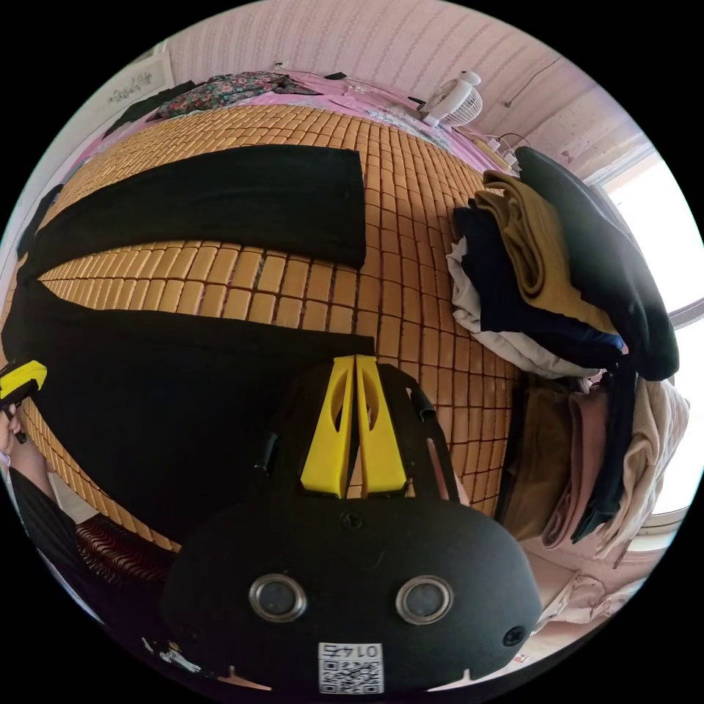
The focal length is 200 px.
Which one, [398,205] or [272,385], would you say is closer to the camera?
[272,385]

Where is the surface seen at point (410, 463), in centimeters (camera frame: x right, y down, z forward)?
(1.9, 3.5, 6.2)

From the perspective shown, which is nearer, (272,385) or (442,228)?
(272,385)

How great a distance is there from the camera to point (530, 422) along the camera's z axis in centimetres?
19.1

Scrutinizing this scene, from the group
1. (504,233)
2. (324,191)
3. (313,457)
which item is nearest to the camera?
(313,457)

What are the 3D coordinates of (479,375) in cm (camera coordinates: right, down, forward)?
(14.6, 2.0, 21.1)

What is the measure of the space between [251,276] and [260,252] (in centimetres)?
2.8

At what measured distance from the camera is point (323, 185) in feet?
0.64

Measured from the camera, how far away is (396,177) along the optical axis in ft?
0.80

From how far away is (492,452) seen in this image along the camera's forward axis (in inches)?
7.91

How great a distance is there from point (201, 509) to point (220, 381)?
109mm

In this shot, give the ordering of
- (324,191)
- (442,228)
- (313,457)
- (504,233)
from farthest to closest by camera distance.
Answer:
(442,228) → (324,191) → (504,233) → (313,457)

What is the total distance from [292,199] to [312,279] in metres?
0.11

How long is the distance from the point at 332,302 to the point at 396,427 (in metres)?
0.13

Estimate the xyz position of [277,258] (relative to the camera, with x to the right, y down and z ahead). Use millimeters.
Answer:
(-70, -91, 169)

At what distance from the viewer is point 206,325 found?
13.8 cm

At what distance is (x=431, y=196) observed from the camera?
0.829 feet

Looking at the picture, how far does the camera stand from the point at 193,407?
12.6 centimetres

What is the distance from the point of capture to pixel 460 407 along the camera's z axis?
0.650 ft

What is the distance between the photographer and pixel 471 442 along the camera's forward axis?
0.20 m

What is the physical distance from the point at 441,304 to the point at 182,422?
0.27 meters

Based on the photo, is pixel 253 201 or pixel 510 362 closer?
pixel 253 201

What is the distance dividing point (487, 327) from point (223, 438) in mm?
242
